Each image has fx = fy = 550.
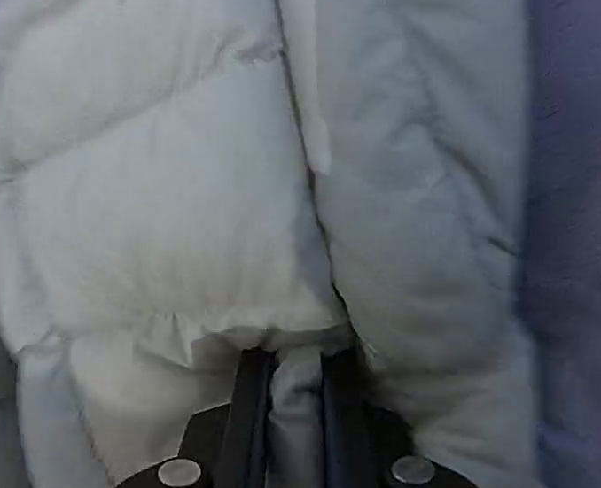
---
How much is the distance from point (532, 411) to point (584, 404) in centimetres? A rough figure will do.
Roughly 1 centimeter.
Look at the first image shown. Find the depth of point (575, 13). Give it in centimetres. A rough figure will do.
Around 10 centimeters.
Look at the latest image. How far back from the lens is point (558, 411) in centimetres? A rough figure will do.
Roughly 10 centimeters.
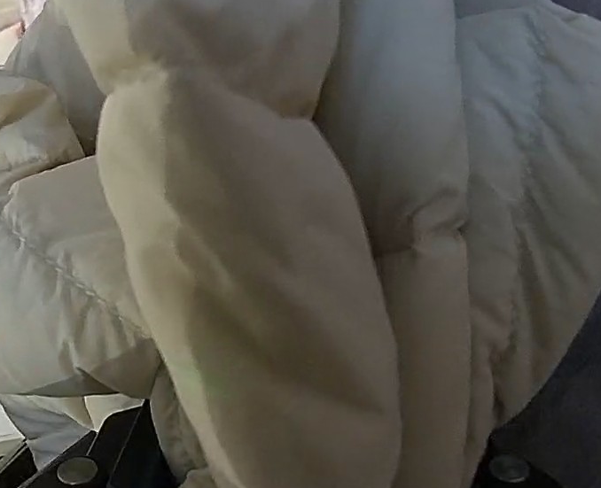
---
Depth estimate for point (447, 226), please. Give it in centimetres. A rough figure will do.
Roughly 8 centimeters.
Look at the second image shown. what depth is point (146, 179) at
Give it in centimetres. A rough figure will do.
Roughly 6 centimeters.
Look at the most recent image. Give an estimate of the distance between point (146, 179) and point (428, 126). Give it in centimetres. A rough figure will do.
Around 4 centimeters.
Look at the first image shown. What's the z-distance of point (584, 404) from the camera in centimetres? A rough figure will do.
The camera is 10 centimeters from point (584, 404).
